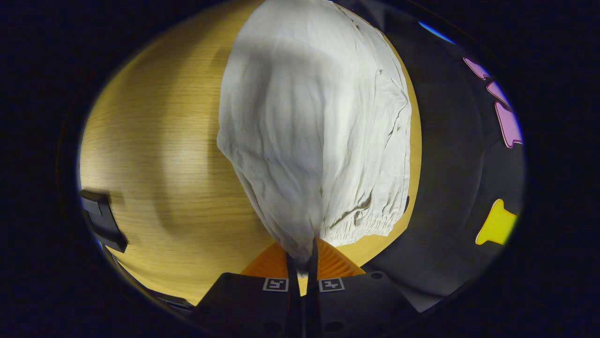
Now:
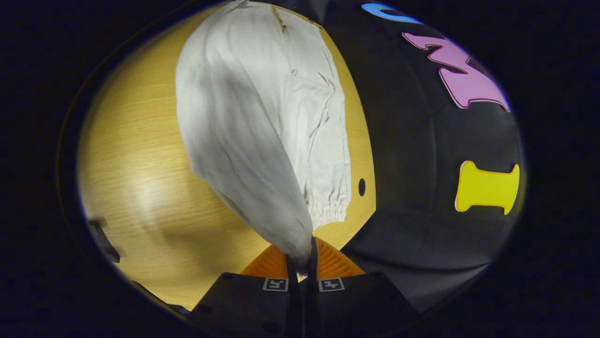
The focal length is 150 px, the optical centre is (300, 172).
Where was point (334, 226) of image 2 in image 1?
[373, 238]
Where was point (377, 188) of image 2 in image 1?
[414, 207]
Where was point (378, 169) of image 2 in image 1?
[421, 190]
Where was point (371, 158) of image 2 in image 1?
[418, 176]
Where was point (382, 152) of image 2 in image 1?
[429, 173]
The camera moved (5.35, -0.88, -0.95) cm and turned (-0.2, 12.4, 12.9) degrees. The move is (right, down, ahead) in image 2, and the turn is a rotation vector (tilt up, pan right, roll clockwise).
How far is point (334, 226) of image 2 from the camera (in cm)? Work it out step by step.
Same point in image 1: (373, 238)
Lens distortion: too large to triangulate
Estimated depth ~ 30.3 cm
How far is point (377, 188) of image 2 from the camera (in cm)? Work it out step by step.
Same point in image 1: (414, 207)
Lens distortion: too large to triangulate
Estimated depth ~ 51.1 cm
